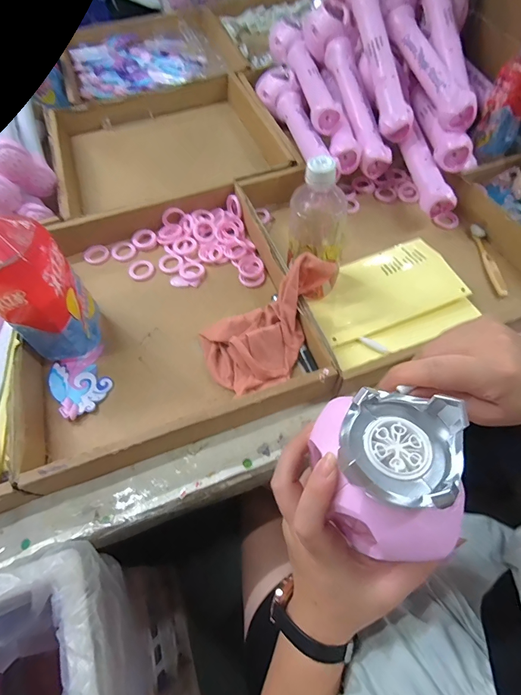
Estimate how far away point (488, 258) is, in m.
0.535
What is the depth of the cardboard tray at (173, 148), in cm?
71.3
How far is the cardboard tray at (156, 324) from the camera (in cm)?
48.7
